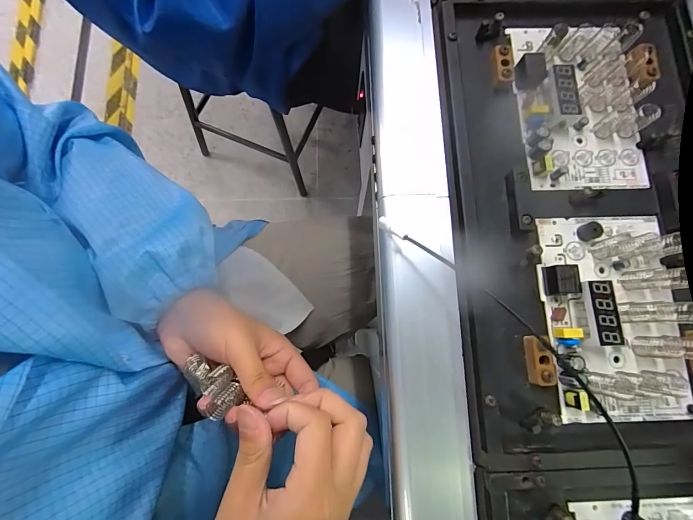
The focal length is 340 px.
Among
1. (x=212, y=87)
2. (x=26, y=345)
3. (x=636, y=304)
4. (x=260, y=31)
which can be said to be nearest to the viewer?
(x=26, y=345)

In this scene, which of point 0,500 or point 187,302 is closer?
point 0,500

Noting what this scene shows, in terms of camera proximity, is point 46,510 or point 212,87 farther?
point 212,87

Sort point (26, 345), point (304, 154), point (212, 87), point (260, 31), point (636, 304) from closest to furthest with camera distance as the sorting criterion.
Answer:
point (26, 345)
point (636, 304)
point (260, 31)
point (212, 87)
point (304, 154)

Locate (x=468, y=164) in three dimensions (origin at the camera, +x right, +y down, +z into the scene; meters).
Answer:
(0.088, -0.069, 0.249)

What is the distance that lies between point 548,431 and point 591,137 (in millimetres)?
215

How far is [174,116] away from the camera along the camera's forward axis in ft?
3.589

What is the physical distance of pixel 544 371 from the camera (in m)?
0.216

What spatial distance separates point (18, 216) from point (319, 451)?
0.215 m

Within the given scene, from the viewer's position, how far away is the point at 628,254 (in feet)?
0.777

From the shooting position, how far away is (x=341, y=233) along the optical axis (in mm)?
489

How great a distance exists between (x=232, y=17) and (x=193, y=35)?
41 millimetres

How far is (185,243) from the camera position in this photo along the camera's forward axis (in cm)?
25.8

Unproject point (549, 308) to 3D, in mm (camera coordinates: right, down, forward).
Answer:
(138, 33, 234)

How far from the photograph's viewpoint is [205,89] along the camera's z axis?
592 millimetres

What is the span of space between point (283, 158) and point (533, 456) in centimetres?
84.1

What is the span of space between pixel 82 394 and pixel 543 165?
0.323m

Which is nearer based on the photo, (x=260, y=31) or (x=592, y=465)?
(x=592, y=465)

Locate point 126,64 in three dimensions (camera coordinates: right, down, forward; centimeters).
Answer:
(-72.3, -64.3, 113.2)

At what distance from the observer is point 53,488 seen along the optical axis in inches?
7.02

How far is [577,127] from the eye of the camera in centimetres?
26.0

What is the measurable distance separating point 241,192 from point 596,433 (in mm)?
1024

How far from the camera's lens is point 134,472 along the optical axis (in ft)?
0.693
